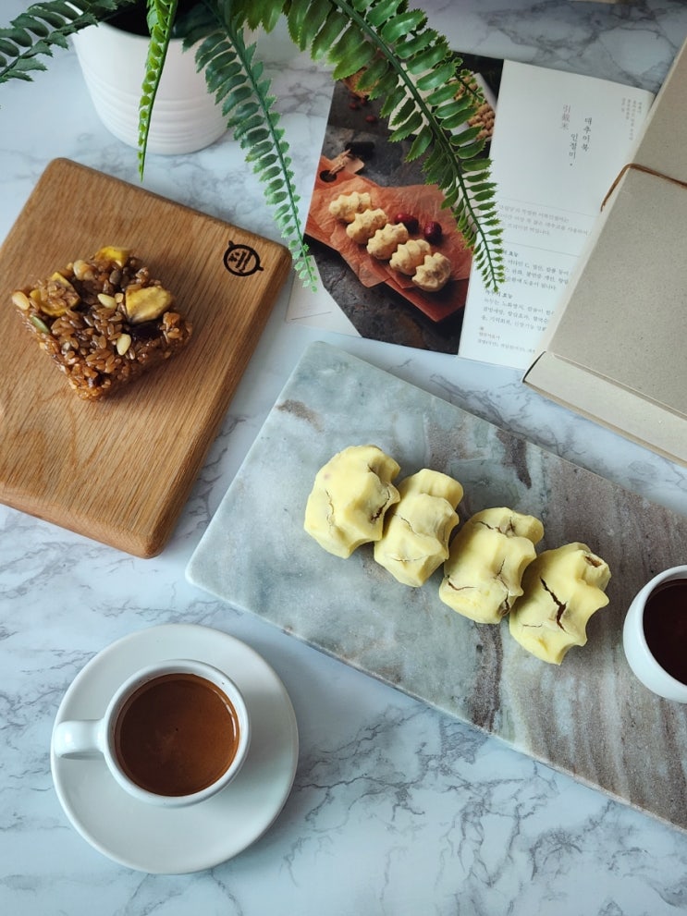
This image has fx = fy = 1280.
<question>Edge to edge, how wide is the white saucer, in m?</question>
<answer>0.119</answer>
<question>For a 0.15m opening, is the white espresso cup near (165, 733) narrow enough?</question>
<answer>yes</answer>
